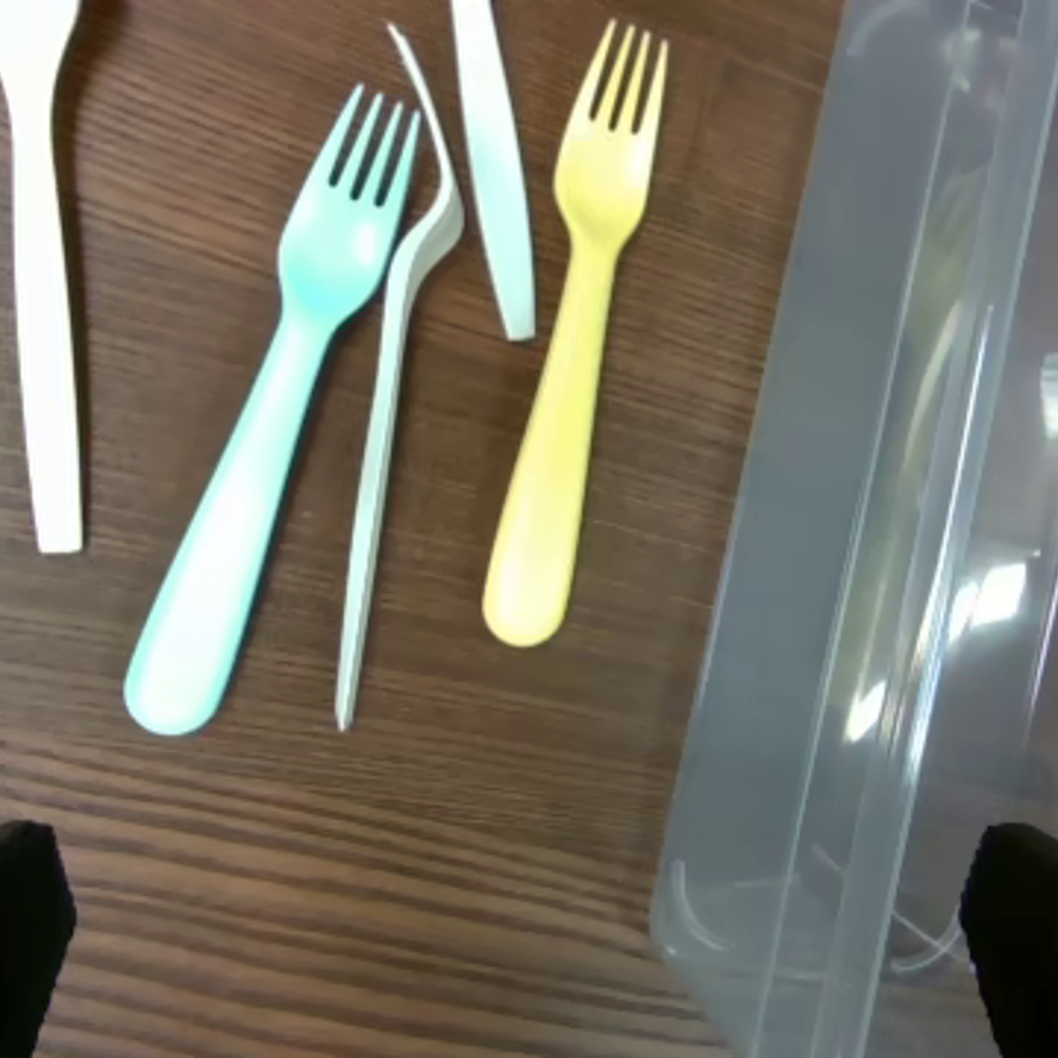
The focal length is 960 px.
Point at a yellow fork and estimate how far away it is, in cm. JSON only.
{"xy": [603, 166], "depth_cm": 25.0}
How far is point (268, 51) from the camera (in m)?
0.231
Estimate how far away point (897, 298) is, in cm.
27.9
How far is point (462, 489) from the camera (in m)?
0.245
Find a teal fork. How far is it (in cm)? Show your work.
Pixel: (342, 221)
Endpoints: (152, 729), (382, 128)
Size in pixels = sqrt((382 - 152)**2 + (729 - 128)**2) = 644 px
Physical size ~ 15.6 cm
Depth = focal length * physical size / size in pixels = 960 * 15.6 / 644 = 23.3 cm
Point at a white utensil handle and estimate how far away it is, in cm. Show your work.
Pixel: (42, 304)
Endpoints: (29, 111), (60, 551)
Size in pixels = sqrt((60 - 29)**2 + (551 - 111)**2) = 441 px
Physical size ~ 9.9 cm
Depth = focal length * physical size / size in pixels = 960 * 9.9 / 441 = 21.6 cm
